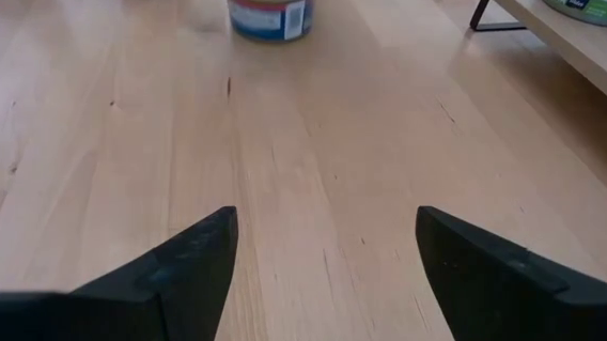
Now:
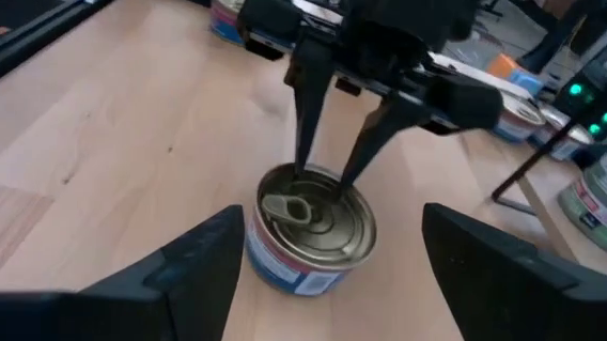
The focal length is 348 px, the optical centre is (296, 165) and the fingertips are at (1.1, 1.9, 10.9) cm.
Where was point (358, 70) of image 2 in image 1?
out of view
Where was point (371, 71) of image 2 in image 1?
out of view
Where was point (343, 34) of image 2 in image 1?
out of view
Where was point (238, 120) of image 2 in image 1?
[175, 51]
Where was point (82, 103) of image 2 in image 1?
[4, 94]
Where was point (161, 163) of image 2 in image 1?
[108, 120]
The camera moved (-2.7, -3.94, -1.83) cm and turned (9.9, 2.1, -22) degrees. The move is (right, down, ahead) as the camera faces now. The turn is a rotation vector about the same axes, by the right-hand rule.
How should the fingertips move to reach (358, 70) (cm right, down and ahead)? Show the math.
Same point in image 1: out of view, so can't triangulate
Estimated depth ~ 24.5 cm
Right of the camera = (x - centre x) * depth / focal length = (358 - 296) * 24.5 / 348 = 4.4 cm
Down from the camera = (y - centre y) * depth / focal length = (70 - 165) * 24.5 / 348 = -6.7 cm
Offset = (right, down, depth) - fingertips = (4.4, -6.7, 24.5) - (1.1, 1.9, 10.9) = (3.3, -8.6, 13.6) cm
Would closing now pinch that exact spot? no
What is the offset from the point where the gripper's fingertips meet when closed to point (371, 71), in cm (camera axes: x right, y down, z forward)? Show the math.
Same point in image 1: out of view, so can't triangulate
Estimated depth ~ 24.4 cm
Right of the camera = (x - centre x) * depth / focal length = (371 - 296) * 24.4 / 348 = 5.3 cm
Down from the camera = (y - centre y) * depth / focal length = (71 - 165) * 24.4 / 348 = -6.6 cm
Offset = (right, down, depth) - fingertips = (5.3, -6.6, 24.4) - (1.1, 1.9, 10.9) = (4.2, -8.5, 13.5) cm
Would closing now pinch that exact spot? no
